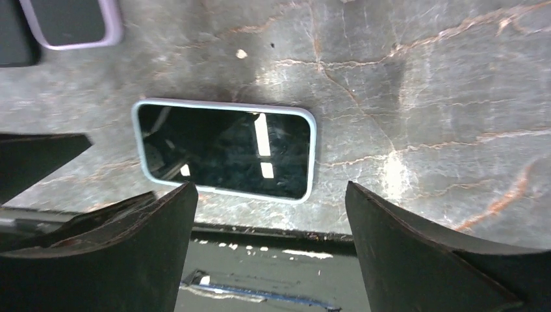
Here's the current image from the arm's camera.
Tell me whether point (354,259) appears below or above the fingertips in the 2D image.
Below.

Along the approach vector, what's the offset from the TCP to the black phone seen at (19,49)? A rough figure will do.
Approx. 6 inches.

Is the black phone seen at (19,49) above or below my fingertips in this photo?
Above.

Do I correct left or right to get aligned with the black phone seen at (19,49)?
Left.

